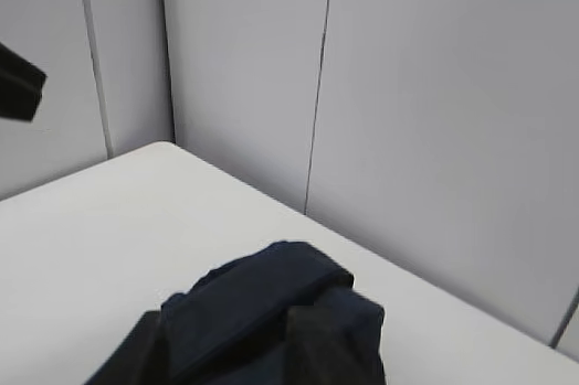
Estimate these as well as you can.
- How far should you strafe to line up with the dark navy lunch bag seen at column 258, row 319? A rough figure will do.
- Right 0.03 m.
- What advance is still needed to bring the fingertips level with the dark navy lunch bag seen at column 258, row 319? A rough figure will do.
- About 0.22 m.
